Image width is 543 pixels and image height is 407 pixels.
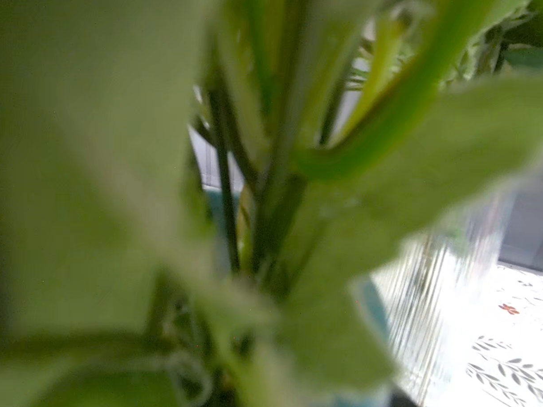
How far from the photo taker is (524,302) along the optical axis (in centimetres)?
41.1

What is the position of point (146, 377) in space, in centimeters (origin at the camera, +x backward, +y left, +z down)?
(-5.7, 2.5, 3.2)

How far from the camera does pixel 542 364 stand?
1.114ft

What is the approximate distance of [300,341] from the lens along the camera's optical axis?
6.1 centimetres

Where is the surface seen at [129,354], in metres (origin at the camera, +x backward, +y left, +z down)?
(-0.056, 0.028, 0.028)

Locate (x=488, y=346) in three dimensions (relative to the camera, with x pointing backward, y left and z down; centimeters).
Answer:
(-34.9, -19.7, 12.4)

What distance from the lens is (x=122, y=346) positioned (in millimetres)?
56

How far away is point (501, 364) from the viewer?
1.089 feet

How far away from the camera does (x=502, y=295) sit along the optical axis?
416mm

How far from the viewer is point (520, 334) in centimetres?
36.7

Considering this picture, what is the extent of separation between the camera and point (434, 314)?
0.242 meters

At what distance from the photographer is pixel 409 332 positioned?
0.252 meters
